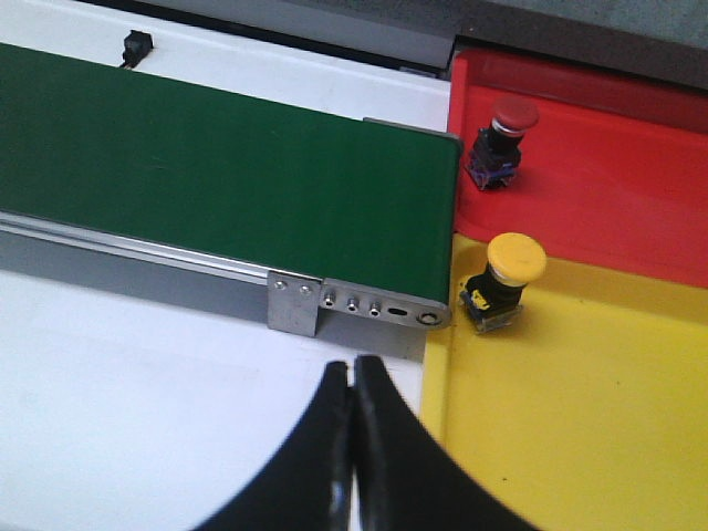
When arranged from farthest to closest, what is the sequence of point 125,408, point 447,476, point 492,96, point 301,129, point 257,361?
point 492,96 > point 301,129 > point 257,361 > point 125,408 > point 447,476

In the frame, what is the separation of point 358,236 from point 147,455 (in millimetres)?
182

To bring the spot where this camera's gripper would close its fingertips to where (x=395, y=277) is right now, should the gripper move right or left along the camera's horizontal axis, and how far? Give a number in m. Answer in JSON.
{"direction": "right", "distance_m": 0.024}

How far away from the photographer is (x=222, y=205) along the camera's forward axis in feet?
1.155

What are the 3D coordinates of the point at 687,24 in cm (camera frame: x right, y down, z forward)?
(31.5, -21.3, 51.3)

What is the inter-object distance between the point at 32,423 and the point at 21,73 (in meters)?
0.251

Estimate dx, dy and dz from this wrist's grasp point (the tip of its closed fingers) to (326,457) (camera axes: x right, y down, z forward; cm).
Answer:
(-0.6, -0.3, -4.0)

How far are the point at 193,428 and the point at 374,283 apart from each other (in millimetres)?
141

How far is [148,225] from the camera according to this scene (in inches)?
13.21

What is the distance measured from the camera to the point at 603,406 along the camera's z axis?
0.372 m

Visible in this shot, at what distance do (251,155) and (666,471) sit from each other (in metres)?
0.342

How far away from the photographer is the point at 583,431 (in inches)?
14.14

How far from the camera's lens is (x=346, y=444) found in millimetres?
82

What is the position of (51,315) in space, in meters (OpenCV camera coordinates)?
(-0.200, 0.042, 0.368)

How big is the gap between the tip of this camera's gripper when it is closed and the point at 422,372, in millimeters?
267

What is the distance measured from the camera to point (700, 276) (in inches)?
16.08

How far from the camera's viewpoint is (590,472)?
34.4cm

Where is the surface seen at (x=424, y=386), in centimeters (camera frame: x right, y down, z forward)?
(4.6, 8.3, 34.0)

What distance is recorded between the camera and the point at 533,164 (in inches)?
20.09

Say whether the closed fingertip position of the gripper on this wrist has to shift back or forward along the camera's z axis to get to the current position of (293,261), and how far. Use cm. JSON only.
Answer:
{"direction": "forward", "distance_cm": 21.6}

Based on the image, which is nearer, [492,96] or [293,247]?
[293,247]

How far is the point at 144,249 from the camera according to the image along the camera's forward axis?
1.088 feet

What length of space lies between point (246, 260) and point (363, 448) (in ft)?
0.824

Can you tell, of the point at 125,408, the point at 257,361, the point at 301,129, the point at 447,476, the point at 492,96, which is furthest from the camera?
the point at 492,96

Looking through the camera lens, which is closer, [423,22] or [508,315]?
[508,315]

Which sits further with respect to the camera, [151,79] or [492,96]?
[492,96]

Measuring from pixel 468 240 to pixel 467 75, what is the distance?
210mm
